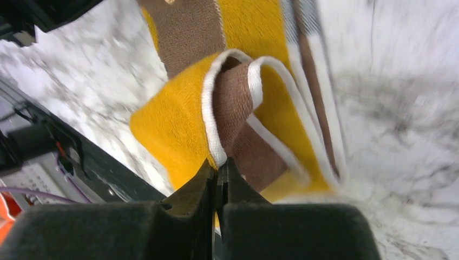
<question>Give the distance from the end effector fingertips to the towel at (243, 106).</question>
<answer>Something like 4.2 centimeters.</answer>
